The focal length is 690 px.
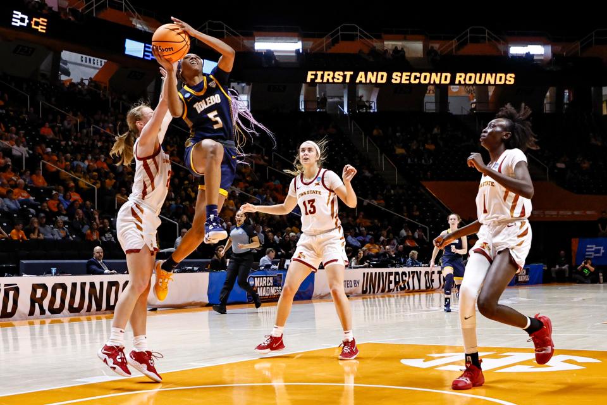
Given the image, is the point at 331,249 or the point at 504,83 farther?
the point at 504,83

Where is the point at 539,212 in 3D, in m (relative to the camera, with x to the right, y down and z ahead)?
(10.64, 0.44, 31.16)

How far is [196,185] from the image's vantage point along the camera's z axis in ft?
74.9

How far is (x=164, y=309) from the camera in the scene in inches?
604

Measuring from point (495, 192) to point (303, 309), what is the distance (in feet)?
32.2

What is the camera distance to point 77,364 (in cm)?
702

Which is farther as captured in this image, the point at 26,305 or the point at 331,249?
the point at 26,305

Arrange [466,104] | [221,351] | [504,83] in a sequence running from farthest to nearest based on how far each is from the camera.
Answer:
[466,104] > [504,83] > [221,351]

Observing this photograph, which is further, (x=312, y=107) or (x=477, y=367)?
(x=312, y=107)

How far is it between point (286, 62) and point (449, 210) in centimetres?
1004

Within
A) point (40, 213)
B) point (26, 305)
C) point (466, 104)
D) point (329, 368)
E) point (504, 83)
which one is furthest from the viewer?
point (466, 104)

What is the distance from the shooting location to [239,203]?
23.0 metres

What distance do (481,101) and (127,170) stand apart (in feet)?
77.7

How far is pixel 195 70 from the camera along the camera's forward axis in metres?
6.07

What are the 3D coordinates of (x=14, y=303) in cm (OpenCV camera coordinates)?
(-515, 179, 1230)

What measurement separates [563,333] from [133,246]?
6.18 m

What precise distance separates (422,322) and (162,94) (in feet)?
23.3

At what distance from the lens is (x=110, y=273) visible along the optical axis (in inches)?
566

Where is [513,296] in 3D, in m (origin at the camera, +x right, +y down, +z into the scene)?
(5.73, 2.57, 18.89)

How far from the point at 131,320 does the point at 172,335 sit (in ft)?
12.7

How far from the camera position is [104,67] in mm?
30844

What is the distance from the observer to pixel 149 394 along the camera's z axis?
527 cm

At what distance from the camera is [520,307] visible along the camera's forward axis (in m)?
14.8
